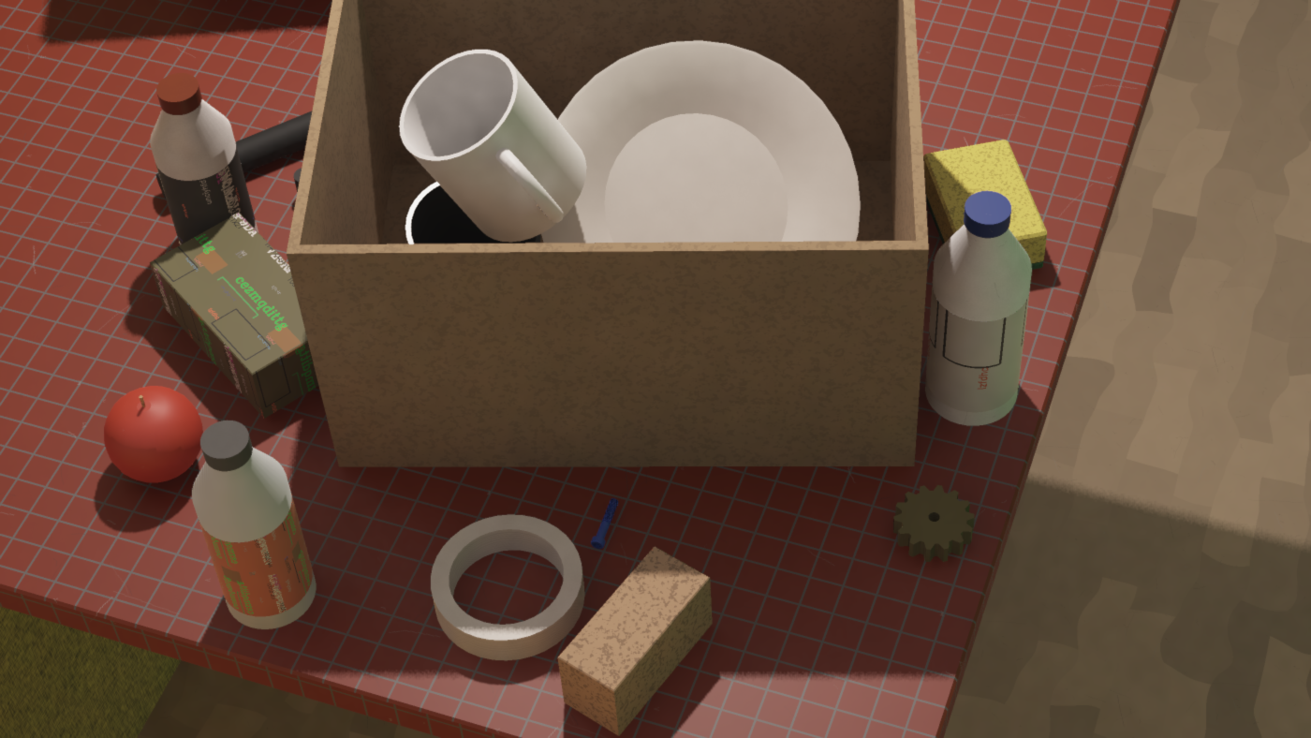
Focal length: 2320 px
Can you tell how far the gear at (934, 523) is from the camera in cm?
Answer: 155cm
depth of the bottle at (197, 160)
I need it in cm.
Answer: 166cm
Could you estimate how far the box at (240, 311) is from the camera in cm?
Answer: 165cm
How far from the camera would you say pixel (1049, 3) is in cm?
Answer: 189cm
